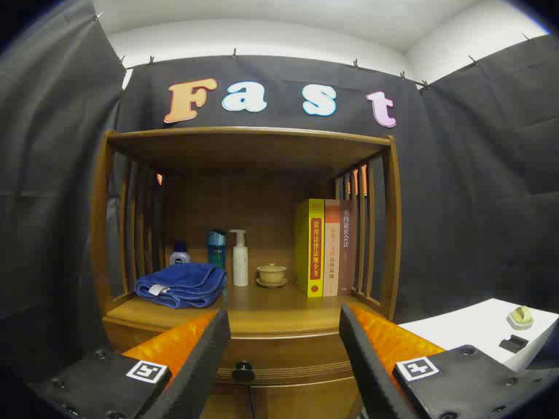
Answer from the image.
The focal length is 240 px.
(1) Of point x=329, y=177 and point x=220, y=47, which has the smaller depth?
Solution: Point x=329, y=177.
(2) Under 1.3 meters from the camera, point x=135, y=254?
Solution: Yes.
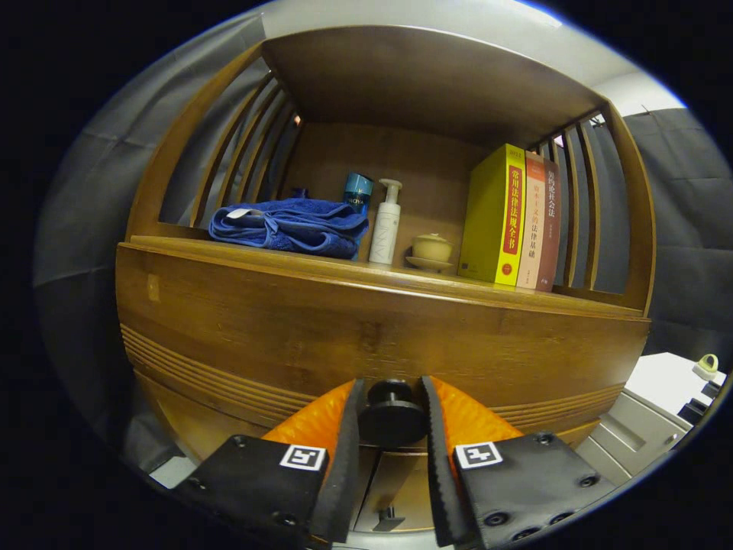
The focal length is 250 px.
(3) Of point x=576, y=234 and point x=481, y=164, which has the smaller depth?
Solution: Point x=576, y=234.
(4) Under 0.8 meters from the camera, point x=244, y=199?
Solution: Yes.
